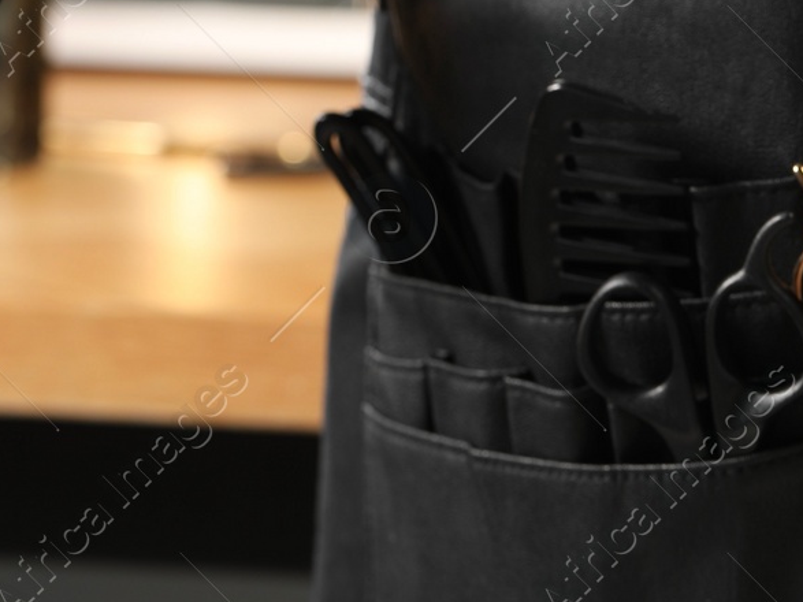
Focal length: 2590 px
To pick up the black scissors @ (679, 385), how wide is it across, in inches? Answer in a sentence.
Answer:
My estimate is 2.6 inches.
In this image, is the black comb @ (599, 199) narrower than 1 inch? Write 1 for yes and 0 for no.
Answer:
0
